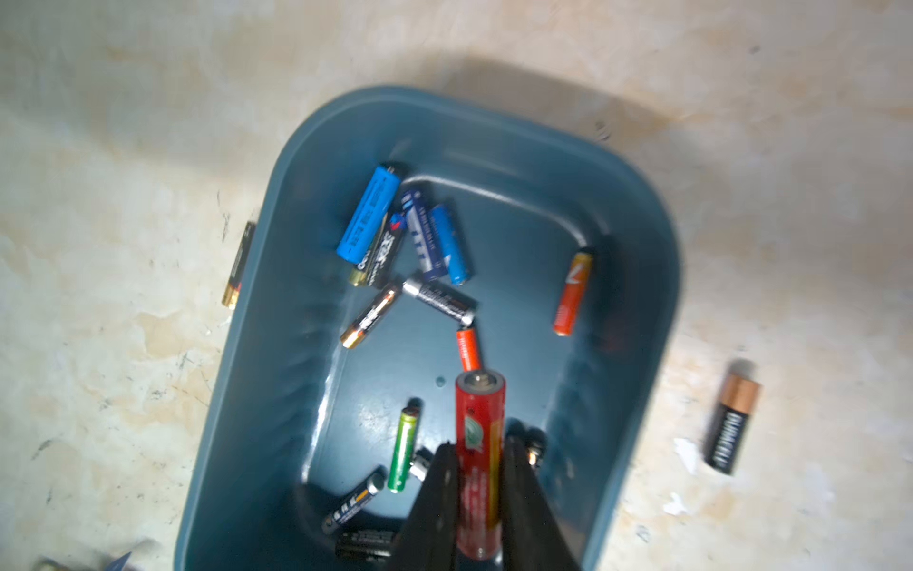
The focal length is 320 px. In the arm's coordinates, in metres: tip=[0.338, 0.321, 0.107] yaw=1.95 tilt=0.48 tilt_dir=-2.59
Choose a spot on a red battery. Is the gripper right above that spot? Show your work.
Red battery: pixel (480, 385)
Going straight down, the gripper lands at: (480, 466)
Error right in the image ~ 0.001 m
Error up in the image ~ 0.027 m
Image right, in the arm's axes = (cos(yaw), sin(yaw)) = (cos(1.95), sin(1.95)) = (-0.370, 0.929)
Image up, in the arm's axes = (-sin(yaw), cos(yaw)) = (-0.929, -0.370)
Move = error right * image right + error up * image up = 0.001 * (-0.370, 0.929) + 0.027 * (-0.929, -0.370) = (-0.025, -0.009) m
Goal = tip + move = (0.338, 0.321) + (-0.025, -0.009) = (0.313, 0.312) m
Length of the move = sqrt((-0.025)**2 + (-0.009)**2) = 0.027 m
Lined up (within 0.02 m)? 0.027 >= 0.02, so no
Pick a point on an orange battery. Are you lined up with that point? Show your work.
Orange battery: pixel (575, 282)
Going straight down, the gripper lands at: (480, 466)
Error right in the image ~ 0.048 m
Error up in the image ~ 0.052 m
Image right, in the arm's axes = (cos(yaw), sin(yaw)) = (cos(1.95), sin(1.95)) = (-0.370, 0.929)
Image up, in the arm's axes = (-sin(yaw), cos(yaw)) = (-0.929, -0.370)
Move = error right * image right + error up * image up = 0.048 * (-0.370, 0.929) + 0.052 * (-0.929, -0.370) = (-0.066, 0.025) m
Goal = tip + move = (0.338, 0.321) + (-0.066, 0.025) = (0.272, 0.346) m
Length of the move = sqrt((-0.066)**2 + 0.025**2) = 0.071 m
Lined up (within 0.02 m)? 0.071 >= 0.02, so no
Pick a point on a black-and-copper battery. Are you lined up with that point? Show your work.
Black-and-copper battery: pixel (378, 308)
Going straight down, the gripper lands at: (480, 466)
Error right in the image ~ -0.060 m
Error up in the image ~ 0.038 m
Image right, in the arm's axes = (cos(yaw), sin(yaw)) = (cos(1.95), sin(1.95)) = (-0.370, 0.929)
Image up, in the arm's axes = (-sin(yaw), cos(yaw)) = (-0.929, -0.370)
Move = error right * image right + error up * image up = -0.060 * (-0.370, 0.929) + 0.038 * (-0.929, -0.370) = (-0.013, -0.070) m
Goal = tip + move = (0.338, 0.321) + (-0.013, -0.070) = (0.325, 0.251) m
Length of the move = sqrt((-0.013)**2 + (-0.070)**2) = 0.071 m
Lined up (within 0.02 m)? 0.071 >= 0.02, so no
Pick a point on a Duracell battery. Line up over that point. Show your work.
Duracell battery: pixel (740, 391)
Going straight down, the gripper lands at: (480, 466)
Error right in the image ~ 0.131 m
Error up in the image ~ -0.001 m
Image right, in the arm's axes = (cos(yaw), sin(yaw)) = (cos(1.95), sin(1.95)) = (-0.370, 0.929)
Image up, in the arm's axes = (-sin(yaw), cos(yaw)) = (-0.929, -0.370)
Move = error right * image right + error up * image up = 0.131 * (-0.370, 0.929) + (-0.001) * (-0.929, -0.370) = (-0.048, 0.122) m
Goal = tip + move = (0.338, 0.321) + (-0.048, 0.122) = (0.290, 0.443) m
Length of the move = sqrt((-0.048)**2 + 0.122**2) = 0.131 m
Lined up already (within 0.02 m)? 0.131 >= 0.02, so no
